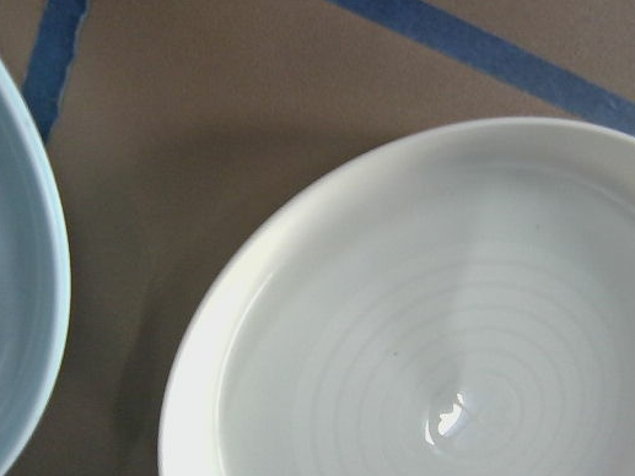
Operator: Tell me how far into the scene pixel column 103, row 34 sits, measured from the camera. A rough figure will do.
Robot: 14 centimetres
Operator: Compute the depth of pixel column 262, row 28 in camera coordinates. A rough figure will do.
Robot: 15 centimetres
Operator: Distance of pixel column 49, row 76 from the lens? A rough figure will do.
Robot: 14 centimetres
